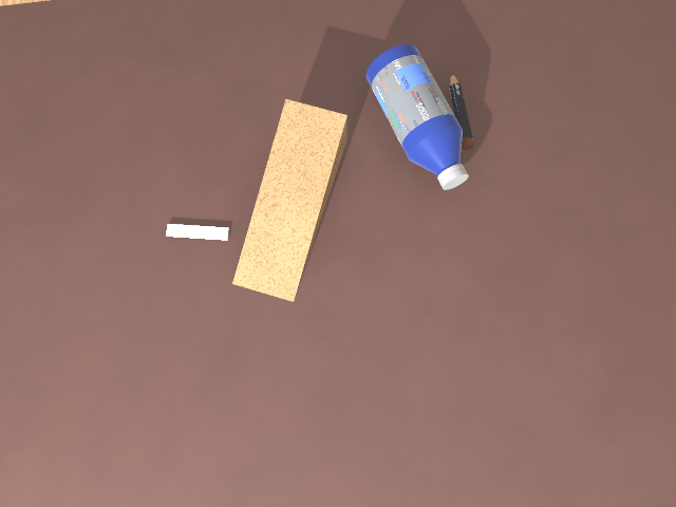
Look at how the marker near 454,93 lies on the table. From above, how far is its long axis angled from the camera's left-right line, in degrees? 82
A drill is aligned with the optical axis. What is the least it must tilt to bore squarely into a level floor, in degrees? 18
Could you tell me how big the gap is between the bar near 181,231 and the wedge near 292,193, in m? 0.021
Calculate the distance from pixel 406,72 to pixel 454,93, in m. 0.081
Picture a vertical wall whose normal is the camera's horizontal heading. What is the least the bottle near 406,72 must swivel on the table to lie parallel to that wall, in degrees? 66
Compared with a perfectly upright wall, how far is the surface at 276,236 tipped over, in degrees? 73
